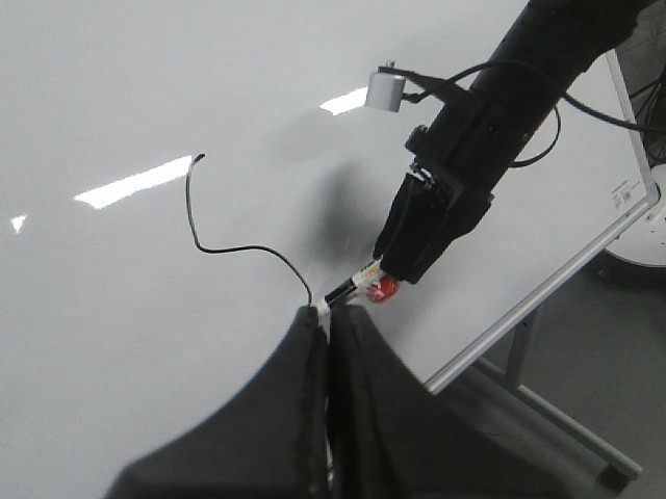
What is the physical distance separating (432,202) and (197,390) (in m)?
0.22

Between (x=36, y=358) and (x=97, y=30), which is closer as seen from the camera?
(x=36, y=358)

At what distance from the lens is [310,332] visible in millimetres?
108

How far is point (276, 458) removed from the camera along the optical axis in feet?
0.20

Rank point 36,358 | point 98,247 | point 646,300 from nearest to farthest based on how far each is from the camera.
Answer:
point 36,358 → point 98,247 → point 646,300

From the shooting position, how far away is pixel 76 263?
0.34 metres

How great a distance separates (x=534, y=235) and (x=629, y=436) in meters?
1.03

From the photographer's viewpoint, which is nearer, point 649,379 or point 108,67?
point 108,67

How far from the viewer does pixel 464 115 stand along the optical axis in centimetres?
34.1

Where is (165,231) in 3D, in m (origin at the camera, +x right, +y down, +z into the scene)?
(-0.122, 0.004, 0.371)

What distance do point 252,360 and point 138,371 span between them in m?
0.09

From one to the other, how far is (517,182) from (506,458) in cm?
52.6

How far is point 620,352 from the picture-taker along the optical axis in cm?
150.0

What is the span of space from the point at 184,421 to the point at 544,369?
1326 millimetres

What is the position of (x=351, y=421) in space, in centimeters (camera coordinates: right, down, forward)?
(0.3, 3.1, 8.1)

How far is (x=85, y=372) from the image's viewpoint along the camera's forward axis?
0.34m

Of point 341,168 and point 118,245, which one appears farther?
point 341,168

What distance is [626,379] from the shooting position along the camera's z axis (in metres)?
1.42

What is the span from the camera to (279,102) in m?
0.42

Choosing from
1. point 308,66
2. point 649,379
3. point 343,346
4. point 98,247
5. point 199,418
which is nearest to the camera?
point 343,346

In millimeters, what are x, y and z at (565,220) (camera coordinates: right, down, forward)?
(265, -6, 588)

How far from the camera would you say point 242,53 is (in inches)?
16.06

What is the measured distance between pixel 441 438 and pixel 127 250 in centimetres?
32.9
